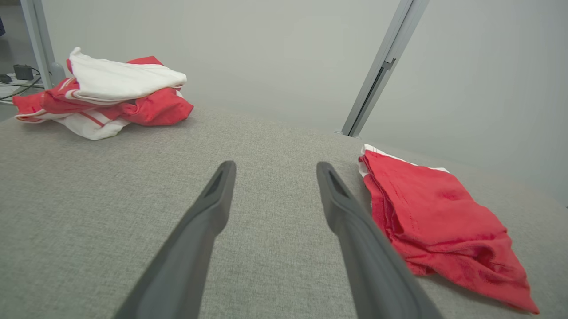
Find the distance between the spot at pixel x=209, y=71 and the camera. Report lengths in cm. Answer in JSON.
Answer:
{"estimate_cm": 66.8}
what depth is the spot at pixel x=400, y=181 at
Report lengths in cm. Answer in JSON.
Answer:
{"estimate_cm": 24.8}
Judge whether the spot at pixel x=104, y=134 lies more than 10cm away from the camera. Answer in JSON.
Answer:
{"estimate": true}
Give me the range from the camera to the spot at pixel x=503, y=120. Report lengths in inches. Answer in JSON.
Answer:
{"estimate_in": 27.3}
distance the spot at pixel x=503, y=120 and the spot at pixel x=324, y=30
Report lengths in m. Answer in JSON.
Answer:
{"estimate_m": 0.672}
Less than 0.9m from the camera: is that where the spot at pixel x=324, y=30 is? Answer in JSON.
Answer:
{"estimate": true}
